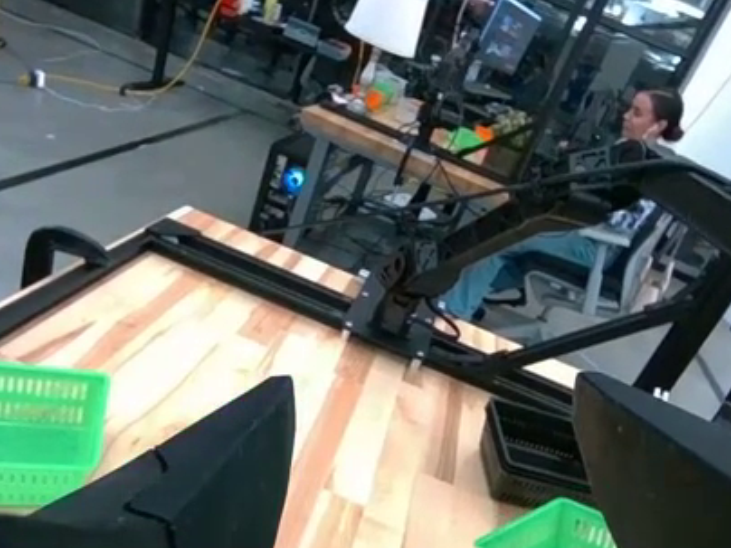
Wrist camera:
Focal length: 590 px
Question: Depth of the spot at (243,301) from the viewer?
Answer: 82.2 cm

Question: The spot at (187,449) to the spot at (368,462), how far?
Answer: 58.1 cm

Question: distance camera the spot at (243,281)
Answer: 85.4 cm

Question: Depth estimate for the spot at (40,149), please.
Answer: 313.4 cm

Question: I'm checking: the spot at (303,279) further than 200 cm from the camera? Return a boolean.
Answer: false

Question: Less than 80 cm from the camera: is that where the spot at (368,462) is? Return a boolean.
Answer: true

